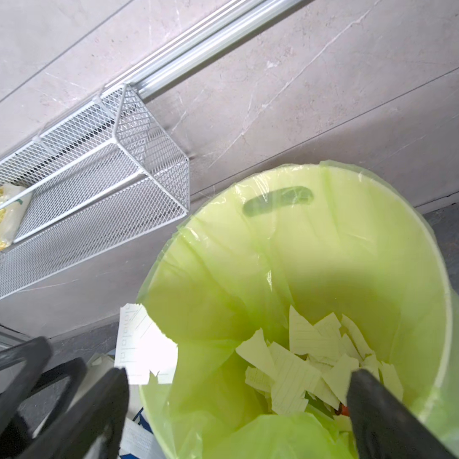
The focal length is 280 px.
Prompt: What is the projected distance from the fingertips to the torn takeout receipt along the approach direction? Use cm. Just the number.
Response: 10.8

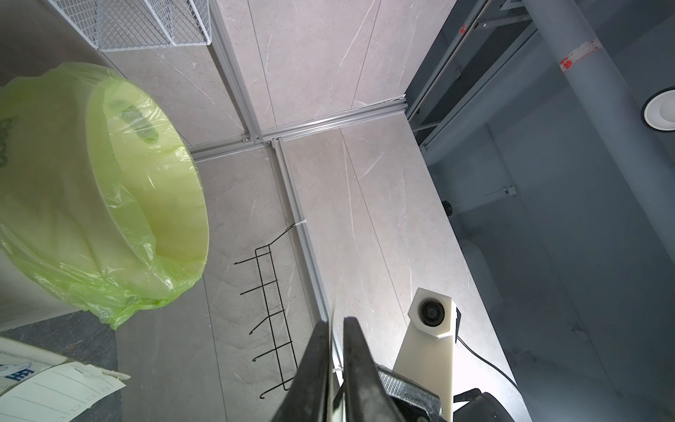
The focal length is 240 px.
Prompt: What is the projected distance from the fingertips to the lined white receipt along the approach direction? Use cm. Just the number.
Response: 4.6

